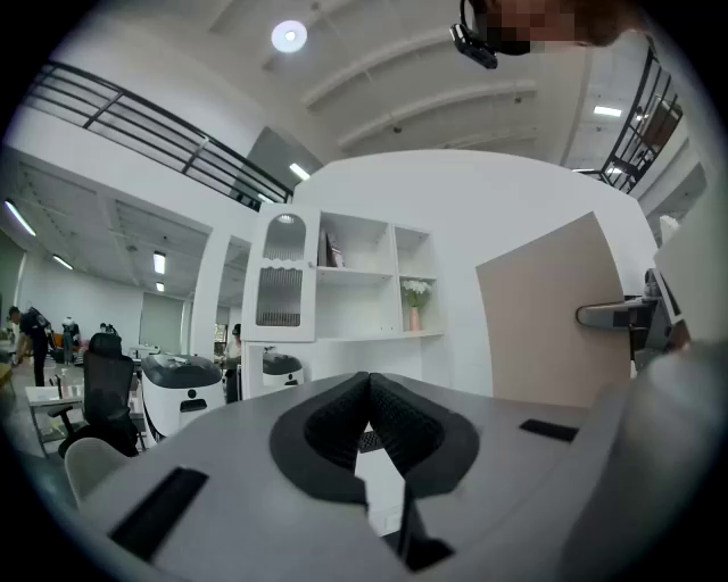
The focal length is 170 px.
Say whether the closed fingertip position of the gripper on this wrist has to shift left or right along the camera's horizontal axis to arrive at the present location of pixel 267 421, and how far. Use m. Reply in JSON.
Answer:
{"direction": "left", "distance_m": 0.047}

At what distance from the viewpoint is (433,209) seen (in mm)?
1270

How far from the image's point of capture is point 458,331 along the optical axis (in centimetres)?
96.8

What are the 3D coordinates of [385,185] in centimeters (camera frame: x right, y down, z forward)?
(19.4, -105.8, 160.7)

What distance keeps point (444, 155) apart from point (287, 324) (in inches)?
77.80

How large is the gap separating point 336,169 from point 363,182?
29.17 inches

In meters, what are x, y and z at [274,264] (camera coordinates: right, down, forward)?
(-0.392, -0.104, 0.684)

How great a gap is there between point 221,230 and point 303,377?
183.1 centimetres

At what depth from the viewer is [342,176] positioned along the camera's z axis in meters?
2.032

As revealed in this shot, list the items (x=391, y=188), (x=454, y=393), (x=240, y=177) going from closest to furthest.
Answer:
(x=454, y=393) < (x=391, y=188) < (x=240, y=177)

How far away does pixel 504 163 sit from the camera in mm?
1056

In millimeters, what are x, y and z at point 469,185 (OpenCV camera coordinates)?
(850, -850, 1170)

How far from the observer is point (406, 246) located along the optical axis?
1.155m

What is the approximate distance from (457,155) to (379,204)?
3.067ft

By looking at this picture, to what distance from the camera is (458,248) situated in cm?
110.0

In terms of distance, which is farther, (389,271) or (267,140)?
(267,140)

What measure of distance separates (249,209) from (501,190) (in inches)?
106.56

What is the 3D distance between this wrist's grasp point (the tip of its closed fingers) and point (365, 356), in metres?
1.197

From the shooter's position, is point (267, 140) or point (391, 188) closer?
point (391, 188)

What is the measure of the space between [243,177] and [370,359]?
2.975 m

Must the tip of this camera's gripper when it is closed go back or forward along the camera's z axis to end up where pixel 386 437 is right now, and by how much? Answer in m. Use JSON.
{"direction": "back", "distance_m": 0.028}

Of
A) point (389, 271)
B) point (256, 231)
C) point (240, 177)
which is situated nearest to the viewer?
point (256, 231)

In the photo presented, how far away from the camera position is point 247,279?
24.90 inches

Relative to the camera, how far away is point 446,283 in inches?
42.63

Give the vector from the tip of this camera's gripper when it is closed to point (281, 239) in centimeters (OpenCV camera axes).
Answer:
(-39.1, -27.7, 60.8)

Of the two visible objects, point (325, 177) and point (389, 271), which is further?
point (325, 177)

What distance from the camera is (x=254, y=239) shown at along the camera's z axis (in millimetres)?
674
